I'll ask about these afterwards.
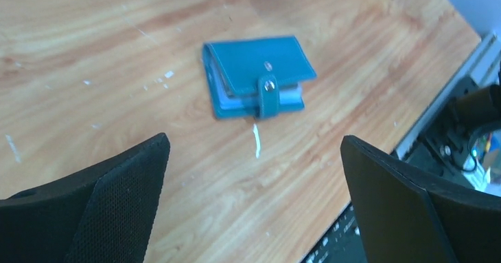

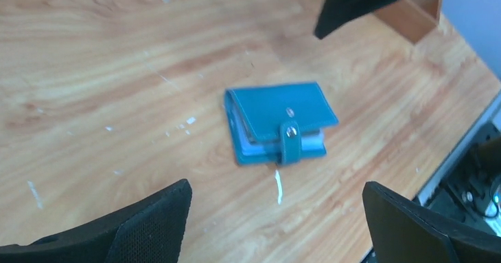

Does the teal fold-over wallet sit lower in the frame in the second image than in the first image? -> yes
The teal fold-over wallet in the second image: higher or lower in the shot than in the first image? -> lower
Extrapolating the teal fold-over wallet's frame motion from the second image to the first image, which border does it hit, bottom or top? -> top
